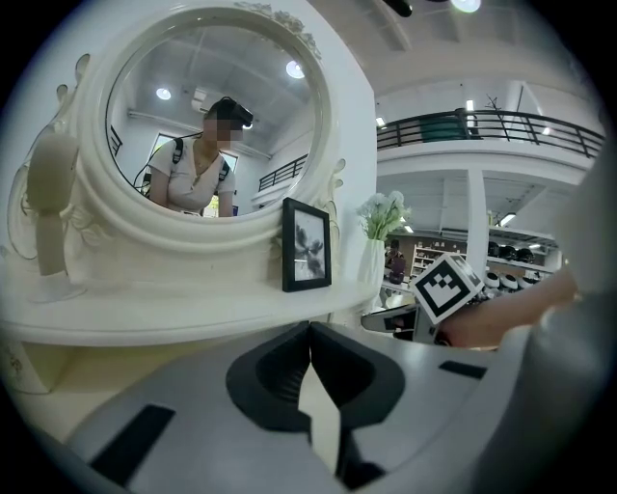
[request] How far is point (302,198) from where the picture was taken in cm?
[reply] Around 27.7 cm.
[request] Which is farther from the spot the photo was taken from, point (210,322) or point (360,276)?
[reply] It's point (360,276).
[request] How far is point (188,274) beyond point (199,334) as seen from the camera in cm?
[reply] Around 6.6 cm, I think.
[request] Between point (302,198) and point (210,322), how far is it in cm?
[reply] Around 24.9 cm.
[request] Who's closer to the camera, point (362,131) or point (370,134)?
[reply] Point (362,131) is the nearer one.
